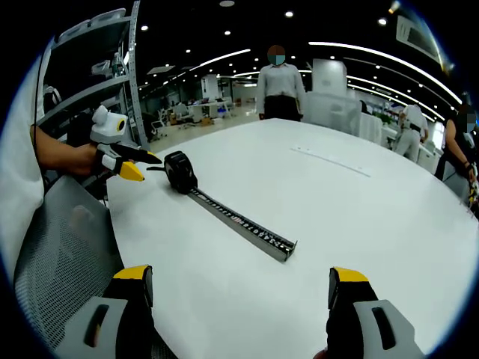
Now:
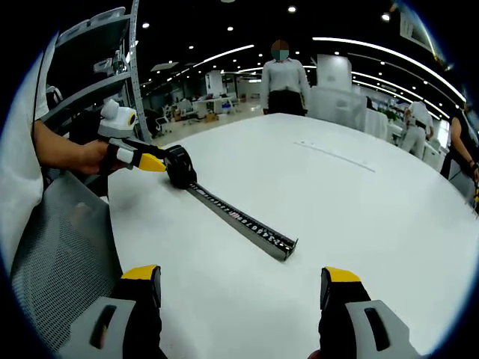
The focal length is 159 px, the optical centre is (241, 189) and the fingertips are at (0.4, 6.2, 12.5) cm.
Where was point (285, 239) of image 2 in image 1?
[285, 241]
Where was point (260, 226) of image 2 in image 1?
[261, 229]
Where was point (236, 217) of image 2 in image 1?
[238, 221]
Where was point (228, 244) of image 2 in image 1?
[229, 246]
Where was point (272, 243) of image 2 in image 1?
[273, 245]
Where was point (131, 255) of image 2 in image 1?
[134, 258]
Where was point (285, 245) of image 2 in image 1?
[285, 247]
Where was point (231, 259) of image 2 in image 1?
[234, 261]
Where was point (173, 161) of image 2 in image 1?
[174, 167]
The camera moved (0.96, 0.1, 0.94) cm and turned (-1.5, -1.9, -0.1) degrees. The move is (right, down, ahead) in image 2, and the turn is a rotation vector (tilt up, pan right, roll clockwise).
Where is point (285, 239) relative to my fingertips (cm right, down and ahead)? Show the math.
Same point in image 1: (285, 241)
Lens distortion: small
Corrected for the turn = (285, 241) rotated by (1.5, 1.9, 0.1) degrees = (290, 237)
Parallax in x = 290 - 285 = 5 px, too small to triangulate
Depth ≈ 19.2 cm
Right of the camera ≈ 5.5 cm
Down from the camera ≈ 6.5 cm
Offset = (right, down, depth) - fingertips = (5.5, 6.5, 19.2) - (0.4, 6.2, 12.5) = (5.1, 0.3, 6.7) cm
Is that point where the fingertips would close? no
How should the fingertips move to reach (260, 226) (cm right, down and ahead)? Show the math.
Same point in image 1: (261, 229)
Lens distortion: small
Corrected for the turn = (261, 229) rotated by (1.5, 1.9, 0.1) degrees = (266, 225)
Parallax in x = 266 - 260 = 6 px, too small to triangulate
Depth ≈ 21.7 cm
Right of the camera = (x - centre x) · depth / focal length = (260 - 241) · 21.7 / 159 = 2.6 cm
Down from the camera = (y - centre y) · depth / focal length = (226 - 189) · 21.7 / 159 = 5.0 cm
Offset = (right, down, depth) - fingertips = (2.6, 5.0, 21.7) - (0.4, 6.2, 12.5) = (2.2, -1.2, 9.2) cm
Is that point where the fingertips would close? no
